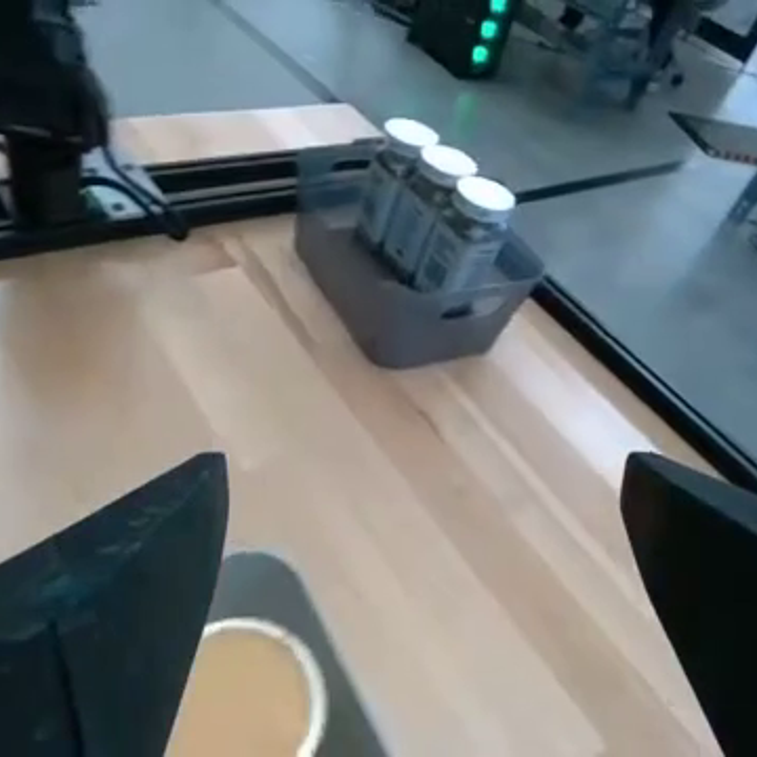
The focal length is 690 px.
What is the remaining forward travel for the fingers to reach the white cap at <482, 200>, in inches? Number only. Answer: 17.0
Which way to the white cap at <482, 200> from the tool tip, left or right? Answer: right
